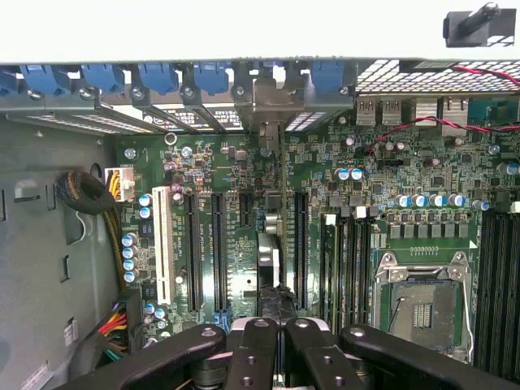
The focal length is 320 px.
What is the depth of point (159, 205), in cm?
22.8
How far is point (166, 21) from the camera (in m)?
0.083
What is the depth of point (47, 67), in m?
0.111
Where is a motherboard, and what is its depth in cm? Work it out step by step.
Location: (366, 227)
Opposite edges: (122, 216), (481, 242)
Apparent size = √((481 - 122)² + (242 - 216)²) = 360 px
Real size ≈ 27.4 cm
Depth = focal length × real size / apparent size = 320 × 27.4 / 360 = 24.4 cm
